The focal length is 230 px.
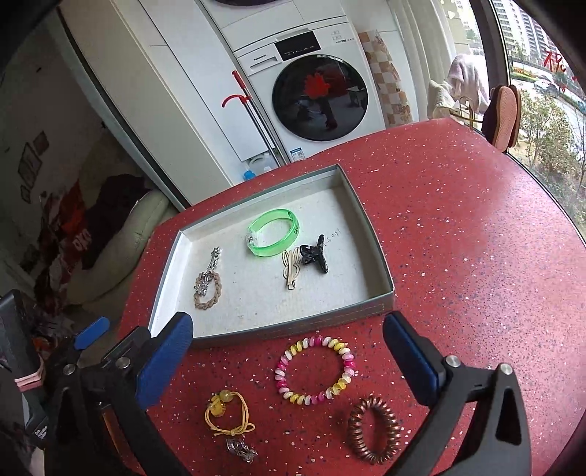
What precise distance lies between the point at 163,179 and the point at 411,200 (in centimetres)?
109.4

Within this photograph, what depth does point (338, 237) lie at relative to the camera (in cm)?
25.5

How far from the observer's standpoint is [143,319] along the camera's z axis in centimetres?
32.4

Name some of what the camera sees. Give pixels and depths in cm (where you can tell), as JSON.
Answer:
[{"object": "red speckled table", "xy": [457, 227], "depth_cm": 19.8}, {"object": "tray", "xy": [278, 331], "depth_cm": 19.2}, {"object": "bead", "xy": [227, 413], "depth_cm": 17.6}, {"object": "pink-and-yellow beaded bracelet", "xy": [315, 370]}, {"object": "coppery coiled hair tie", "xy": [373, 428]}]

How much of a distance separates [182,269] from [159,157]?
0.815 metres

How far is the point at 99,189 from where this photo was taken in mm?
1104

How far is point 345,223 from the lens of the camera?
0.265 metres

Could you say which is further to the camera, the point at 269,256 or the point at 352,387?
the point at 269,256

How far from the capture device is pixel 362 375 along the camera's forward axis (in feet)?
0.522

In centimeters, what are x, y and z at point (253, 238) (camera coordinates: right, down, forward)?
(-4.4, -1.6, 29.6)

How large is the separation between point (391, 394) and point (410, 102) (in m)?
1.444

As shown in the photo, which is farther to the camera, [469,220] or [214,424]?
[469,220]

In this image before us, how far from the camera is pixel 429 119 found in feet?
2.036

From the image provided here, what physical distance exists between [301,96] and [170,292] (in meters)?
1.076

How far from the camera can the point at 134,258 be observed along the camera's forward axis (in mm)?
844

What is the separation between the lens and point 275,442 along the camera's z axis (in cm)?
14.4

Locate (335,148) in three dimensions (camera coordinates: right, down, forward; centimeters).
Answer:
(9.3, -19.6, 39.9)
